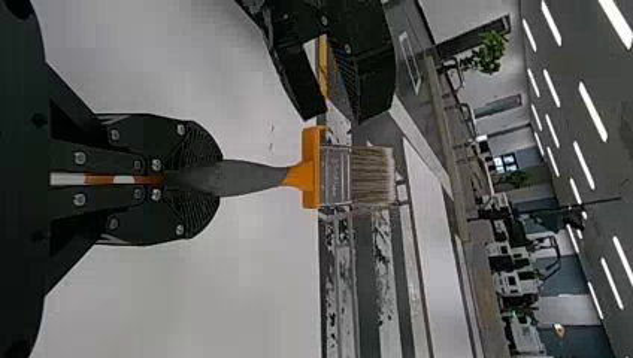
Q: How far is it from the surface at (568, 30) over to the surface at (227, 340)?
A: roughly 779 cm
Q: How far away from the viewer does the surface at (462, 155) sit?
A: roughly 718 cm
Q: I wonder if the surface at (479, 342) is further away from the camera than the surface at (227, 340). Yes or no?
A: yes
Q: How far from the camera would you say the surface at (54, 21) is?
A: roughly 31 cm
